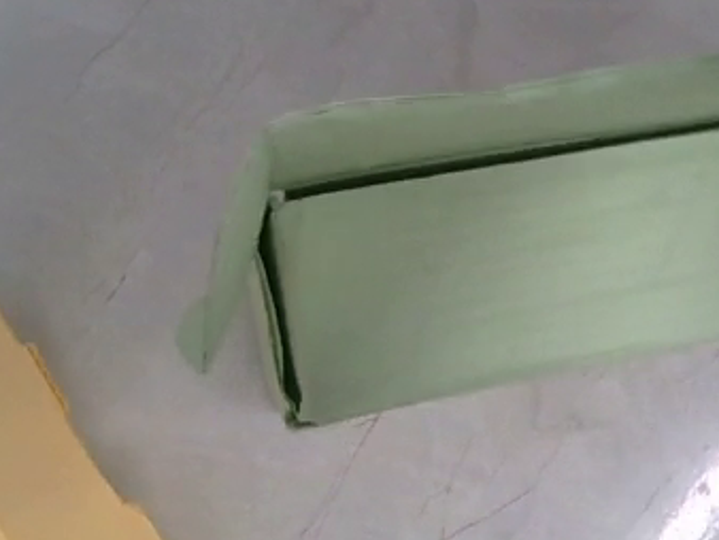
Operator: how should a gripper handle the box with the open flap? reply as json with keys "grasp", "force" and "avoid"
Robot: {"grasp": "across the sides of the main body", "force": "gentle", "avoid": "pulling on the loose flap, which could bend or tear"}
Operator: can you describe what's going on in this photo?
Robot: a pale green cardboard box lies on a grey, marble-look surface with thin dark veins, and its flap is folded out along the top and left. the box runs off the right side of the view. part of a yellowish-orange piece with a rough edge shows at the bottom left, and there's a bright reflection at the bottom right.
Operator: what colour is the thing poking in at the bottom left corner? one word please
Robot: yellow
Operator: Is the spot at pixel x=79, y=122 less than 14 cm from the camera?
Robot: Nope.
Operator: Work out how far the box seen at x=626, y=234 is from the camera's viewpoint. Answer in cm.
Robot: 14.0 cm.
